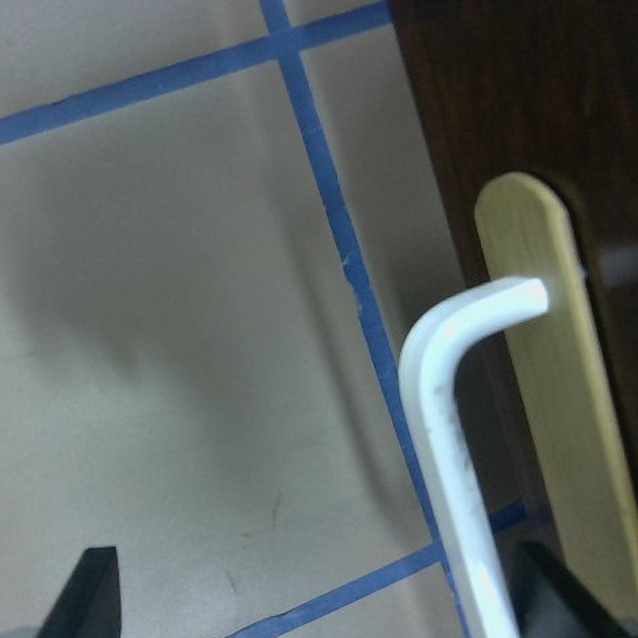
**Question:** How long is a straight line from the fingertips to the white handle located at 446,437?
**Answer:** About 4.6 cm

